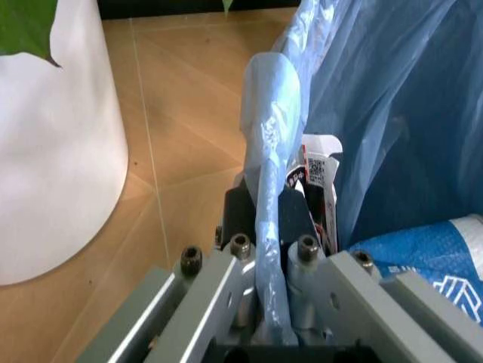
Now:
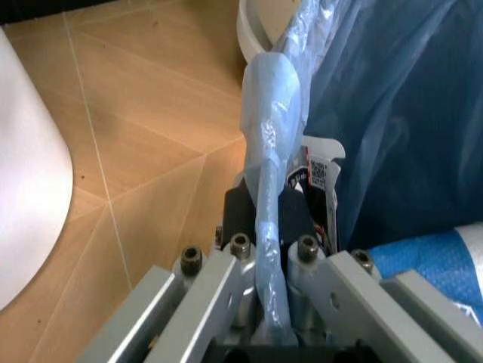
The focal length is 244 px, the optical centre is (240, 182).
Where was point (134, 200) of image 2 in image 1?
[179, 192]
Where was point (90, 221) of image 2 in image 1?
[140, 203]
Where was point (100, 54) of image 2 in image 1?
[158, 58]
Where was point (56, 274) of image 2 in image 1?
[107, 243]
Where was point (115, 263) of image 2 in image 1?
[158, 245]
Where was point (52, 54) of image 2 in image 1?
[118, 52]
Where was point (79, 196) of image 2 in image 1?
[131, 180]
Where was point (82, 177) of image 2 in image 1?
[135, 163]
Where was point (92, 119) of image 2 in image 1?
[147, 114]
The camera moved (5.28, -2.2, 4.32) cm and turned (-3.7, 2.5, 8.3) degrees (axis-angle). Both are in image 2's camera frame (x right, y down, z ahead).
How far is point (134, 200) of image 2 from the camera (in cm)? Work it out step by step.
Same point in image 1: (179, 192)
Lens distortion: small
Corrected for the turn = (179, 192) rotated by (3.7, -2.5, -8.3) degrees = (169, 186)
Shift in x = 169 − 134 = 35 px
Pixels from centre = 169 − 240 = -71 px
Depth = (focal length × move right − pixels from centre × move ahead) / shift = (244 × 5.28 − (-71) × 4.32) / 35 = (1288.32 − (-306.72)) / 35 = 1595.04 / 35 = 45.6 cm
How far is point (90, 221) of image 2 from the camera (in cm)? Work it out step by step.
Same point in image 1: (140, 203)
Lens distortion: small, but non-square pixels can throw off triangulation
Depth ≈ 44.2 cm
